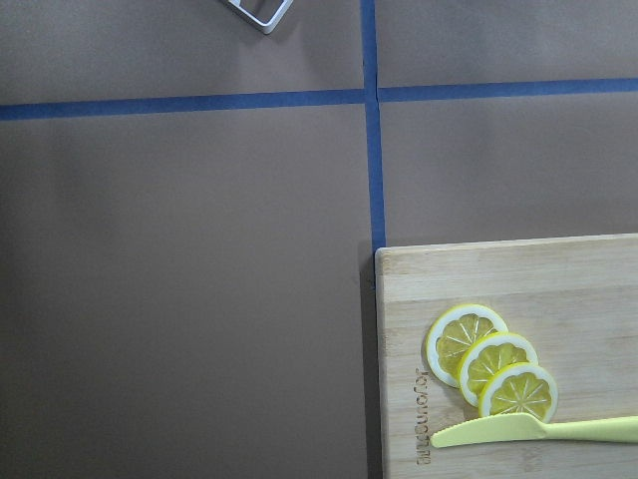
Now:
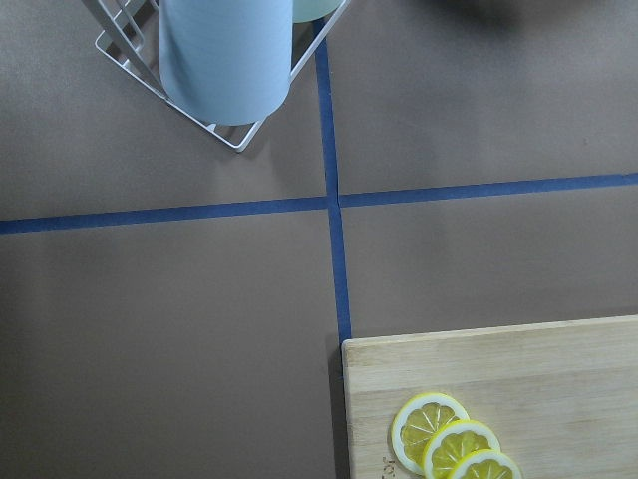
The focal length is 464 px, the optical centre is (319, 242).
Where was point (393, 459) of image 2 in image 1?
[426, 371]
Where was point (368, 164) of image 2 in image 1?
[411, 53]
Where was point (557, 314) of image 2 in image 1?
[605, 227]
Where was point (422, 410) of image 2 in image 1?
[459, 321]
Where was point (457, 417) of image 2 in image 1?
[495, 329]
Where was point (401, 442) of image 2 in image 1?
[436, 353]
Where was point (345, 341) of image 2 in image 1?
[380, 249]
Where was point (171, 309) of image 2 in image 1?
[192, 210]
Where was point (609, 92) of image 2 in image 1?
out of view
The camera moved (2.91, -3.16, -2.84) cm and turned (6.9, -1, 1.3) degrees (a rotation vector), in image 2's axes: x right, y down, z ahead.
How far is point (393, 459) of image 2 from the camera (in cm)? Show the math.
Same point in image 1: (426, 371)
Lens distortion: small
Corrected for the turn = (426, 371) rotated by (-6.9, 1, -1.3) degrees = (443, 432)
Disparity in x = 443 - 393 = 50 px
Pixels from centre = 443 - 319 = 124 px
Depth = (focal length * move right - pixels from centre * move ahead) / disparity = (464 * 2.91 - 124 * (-2.84)) / 50 = (1350.24 - (-352.16)) / 50 = 1702.4 / 50 = 34.0 cm
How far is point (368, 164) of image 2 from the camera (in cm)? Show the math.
Same point in image 1: (411, 53)
Lens distortion: small
Corrected for the turn = (411, 53) rotated by (-6.9, 1, -1.3) degrees = (412, 113)
Disparity in y = 113 - 164 = -51 px
Pixels from centre = 113 - 242 = -129 px
Depth = (focal length * move down - pixels from centre * move ahead) / disparity = (464 * (-3.16) - (-129) * (-2.84)) / (-51) = (-1466.24 - 366.36) / (-51) = -1832.6 / (-51) = 35.9 cm
